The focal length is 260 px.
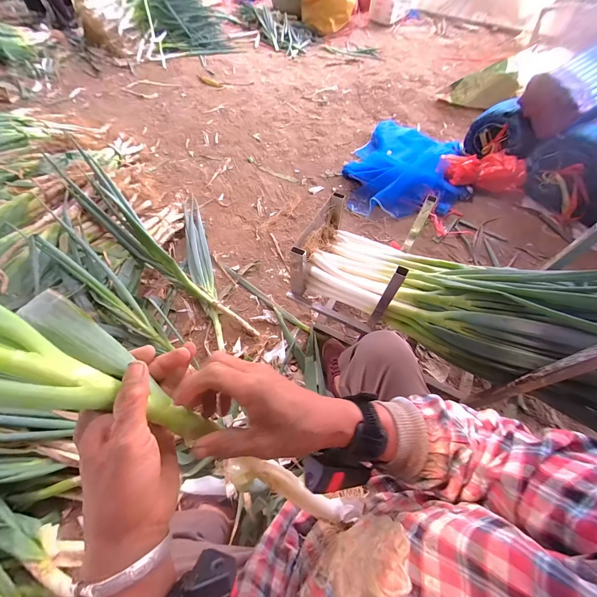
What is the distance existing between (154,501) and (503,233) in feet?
4.473

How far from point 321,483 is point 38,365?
24.5cm

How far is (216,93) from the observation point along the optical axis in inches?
70.56

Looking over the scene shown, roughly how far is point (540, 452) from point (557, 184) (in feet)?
3.547

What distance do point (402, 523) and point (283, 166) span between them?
1471 mm

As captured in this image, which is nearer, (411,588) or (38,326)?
(38,326)

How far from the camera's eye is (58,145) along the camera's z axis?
1157 mm

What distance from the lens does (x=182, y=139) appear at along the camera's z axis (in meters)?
1.549

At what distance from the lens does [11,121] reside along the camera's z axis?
1107mm

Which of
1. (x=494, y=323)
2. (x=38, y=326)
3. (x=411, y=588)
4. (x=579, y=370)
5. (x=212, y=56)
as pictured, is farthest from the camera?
(x=212, y=56)

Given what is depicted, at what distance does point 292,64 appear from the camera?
6.408 ft

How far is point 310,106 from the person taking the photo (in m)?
1.665

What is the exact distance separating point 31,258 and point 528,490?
48.16 inches

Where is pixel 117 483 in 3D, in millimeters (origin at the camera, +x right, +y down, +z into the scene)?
(-113, 116, 165)

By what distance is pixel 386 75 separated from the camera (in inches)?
70.29

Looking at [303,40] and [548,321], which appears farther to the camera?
[303,40]

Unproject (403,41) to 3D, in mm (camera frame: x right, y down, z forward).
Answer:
(765, -1880, 1927)

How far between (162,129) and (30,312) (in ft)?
6.062

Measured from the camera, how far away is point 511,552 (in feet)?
0.557

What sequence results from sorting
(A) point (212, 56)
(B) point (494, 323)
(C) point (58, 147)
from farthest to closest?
(A) point (212, 56), (C) point (58, 147), (B) point (494, 323)

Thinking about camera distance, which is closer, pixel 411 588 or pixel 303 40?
pixel 411 588

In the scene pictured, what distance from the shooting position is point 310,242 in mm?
752

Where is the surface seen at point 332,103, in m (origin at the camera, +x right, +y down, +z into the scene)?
(0.215, -1.243, 1.676)
